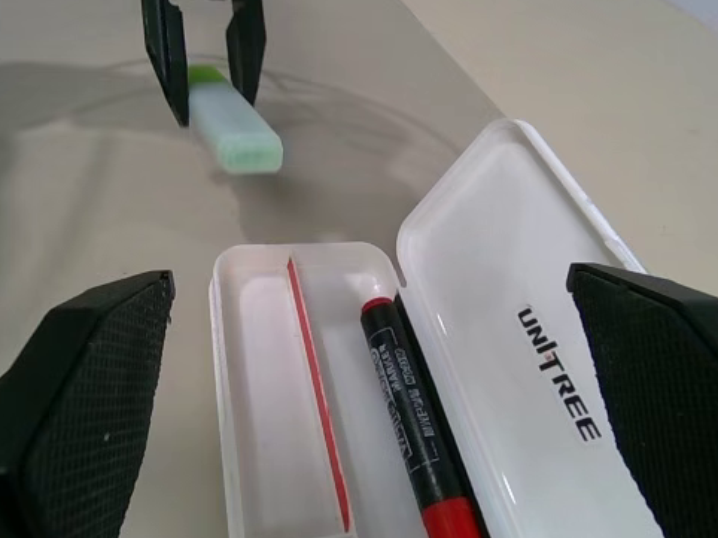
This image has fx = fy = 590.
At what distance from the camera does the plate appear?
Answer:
This photo doesn't show any plate.
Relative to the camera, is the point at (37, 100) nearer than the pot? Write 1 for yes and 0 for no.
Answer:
I can't spot any pot.
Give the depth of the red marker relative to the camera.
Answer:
That's 21.4 cm.
